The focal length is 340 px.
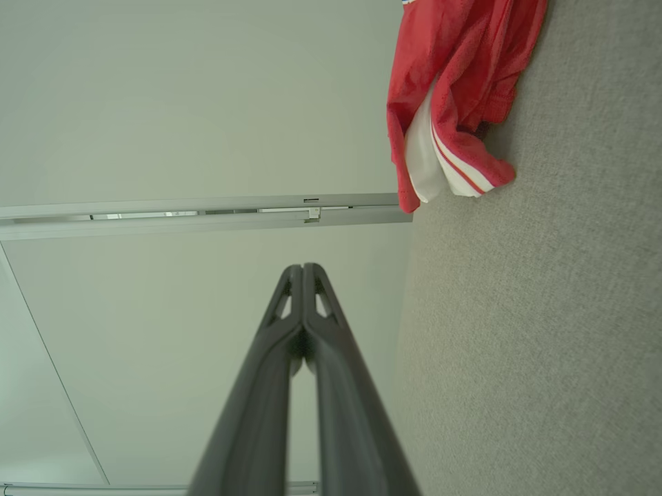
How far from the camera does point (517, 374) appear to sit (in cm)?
21.5

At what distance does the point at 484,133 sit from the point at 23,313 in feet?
3.546

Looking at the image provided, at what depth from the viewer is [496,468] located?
0.240 meters

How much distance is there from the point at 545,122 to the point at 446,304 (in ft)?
0.523

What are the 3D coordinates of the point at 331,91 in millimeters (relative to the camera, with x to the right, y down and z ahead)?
(2, -311, 678)

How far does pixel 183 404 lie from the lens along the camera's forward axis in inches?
37.38

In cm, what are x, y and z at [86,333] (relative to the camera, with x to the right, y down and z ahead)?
(-64.1, 22.8, 82.8)

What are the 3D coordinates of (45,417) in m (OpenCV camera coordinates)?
(-0.872, 0.525, 0.935)

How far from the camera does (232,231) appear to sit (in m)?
0.763

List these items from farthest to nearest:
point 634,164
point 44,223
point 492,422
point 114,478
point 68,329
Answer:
1. point 114,478
2. point 68,329
3. point 44,223
4. point 492,422
5. point 634,164

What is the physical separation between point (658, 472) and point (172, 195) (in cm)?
78.0

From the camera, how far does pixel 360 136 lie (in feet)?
2.358

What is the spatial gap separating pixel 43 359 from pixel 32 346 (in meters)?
0.049

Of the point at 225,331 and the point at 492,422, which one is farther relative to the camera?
the point at 225,331

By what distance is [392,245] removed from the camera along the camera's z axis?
0.818 m

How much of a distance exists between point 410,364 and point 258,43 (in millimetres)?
614

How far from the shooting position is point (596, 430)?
0.547 ft

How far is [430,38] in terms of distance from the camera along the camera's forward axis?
0.647ft

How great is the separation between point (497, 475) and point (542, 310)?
0.129 m

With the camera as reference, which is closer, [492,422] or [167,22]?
[492,422]

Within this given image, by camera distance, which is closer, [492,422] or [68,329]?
[492,422]

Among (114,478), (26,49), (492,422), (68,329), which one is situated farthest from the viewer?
(114,478)

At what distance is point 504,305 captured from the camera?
0.223 metres
